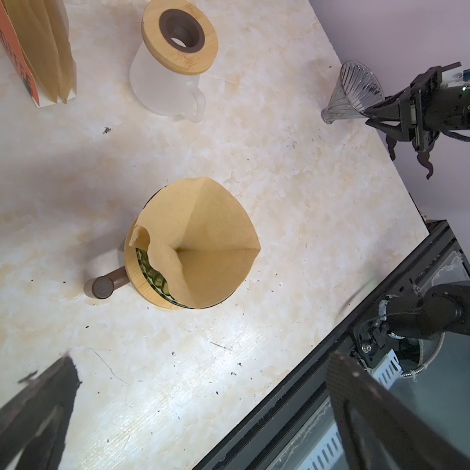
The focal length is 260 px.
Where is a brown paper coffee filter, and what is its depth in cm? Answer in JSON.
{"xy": [195, 232], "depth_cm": 25.3}
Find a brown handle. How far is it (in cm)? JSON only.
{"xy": [114, 279], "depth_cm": 25.2}
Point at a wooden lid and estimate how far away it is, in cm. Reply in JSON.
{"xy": [171, 18], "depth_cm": 33.1}
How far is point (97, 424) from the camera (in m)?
0.289
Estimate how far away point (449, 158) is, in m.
0.577
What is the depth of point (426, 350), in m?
0.496
